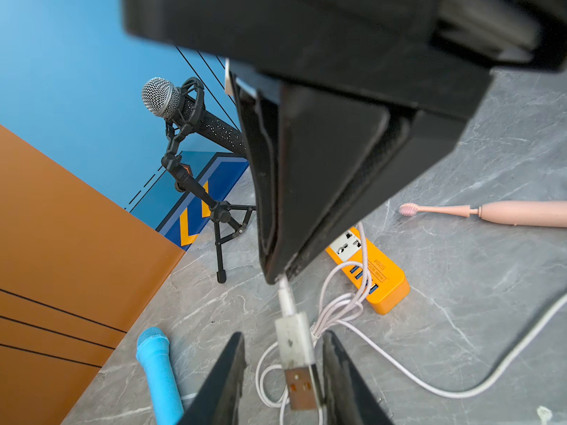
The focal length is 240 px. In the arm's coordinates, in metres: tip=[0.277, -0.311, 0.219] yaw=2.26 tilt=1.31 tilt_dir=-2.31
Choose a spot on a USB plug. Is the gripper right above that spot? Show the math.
USB plug: at (294, 353)
Where the gripper would land: (284, 342)
Error right in the picture: about 0.006 m
Error up in the picture: about -0.006 m
Picture right, in the arm's axes = (cos(yaw), sin(yaw)) = (cos(2.26), sin(2.26)) = (-0.636, 0.772)
Picture up, in the arm's axes = (-sin(yaw), cos(yaw)) = (-0.772, -0.636)
Move = error right * picture right + error up * picture up = 0.006 * (-0.636, 0.772) + (-0.006) * (-0.772, -0.636) = (0.001, 0.008) m
New position = tip + move = (0.277, -0.311) + (0.001, 0.008) = (0.278, -0.303) m
Length of the move = sqrt(0.001^2 + 0.008^2) = 0.008 m
Lined up (within 0.02 m)? 0.008 < 0.02, so yes
